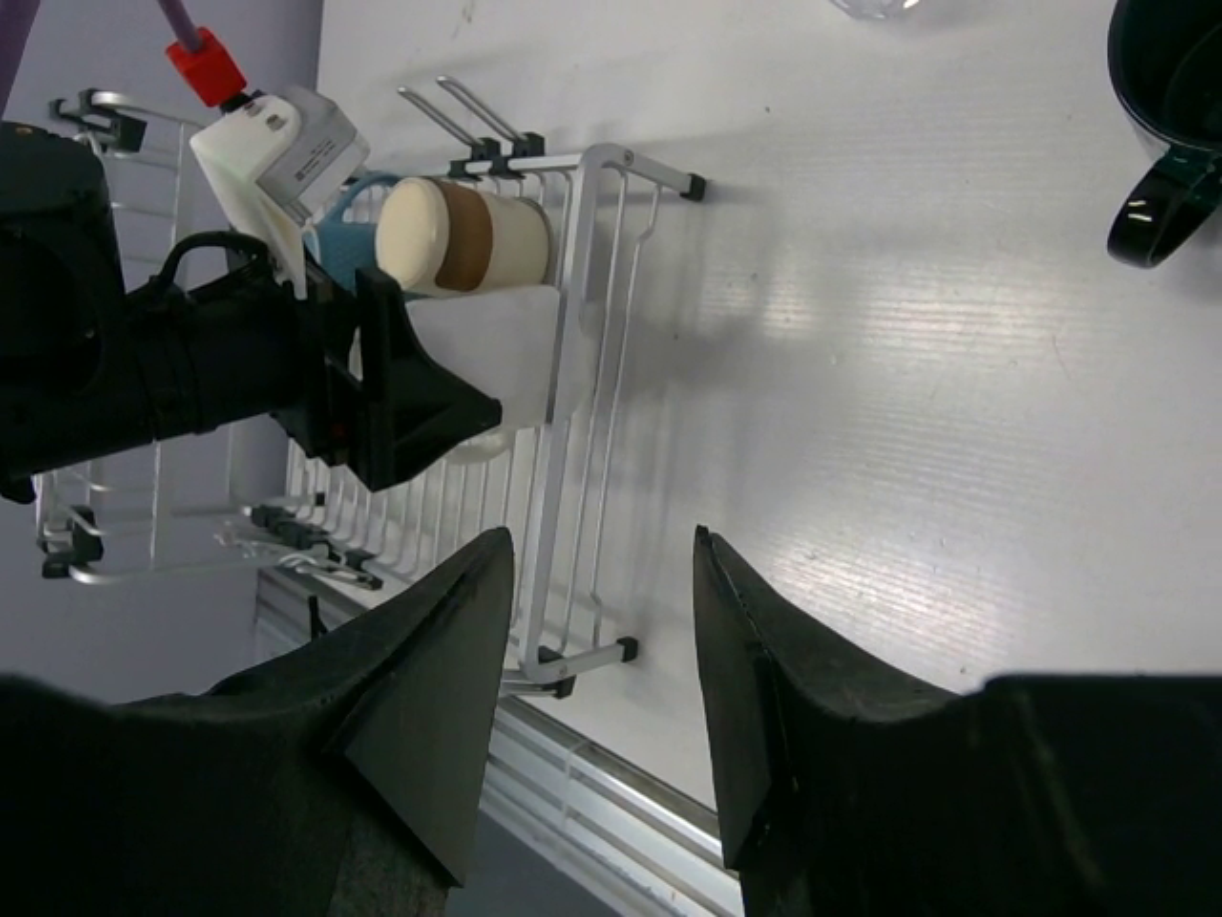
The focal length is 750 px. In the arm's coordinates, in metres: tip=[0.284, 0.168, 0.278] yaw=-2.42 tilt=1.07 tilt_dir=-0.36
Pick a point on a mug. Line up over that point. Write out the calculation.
Mug: pixel (1165, 42)
Spot straight below the gripper: (996, 498)
Gap right in the image ≈ 0.071 m
Gap up in the image ≈ 0.172 m
Image right, in the arm's axes = (cos(yaw), sin(yaw)) = (cos(-2.42), sin(-2.42)) = (-0.751, -0.661)
Image up, in the arm's axes = (-sin(yaw), cos(yaw)) = (0.661, -0.751)
Move = gap right * image right + gap up * image up = 0.071 * (-0.751, -0.661) + 0.172 * (0.661, -0.751) = (0.060, -0.176) m
Target = tip + move = (0.284, 0.168) + (0.060, -0.176) = (0.344, -0.008) m
Length of the move = sqrt(0.060^2 + (-0.176)^2) = 0.186 m
Lined up already (within 0.02 m)? 0.186 >= 0.02, so no
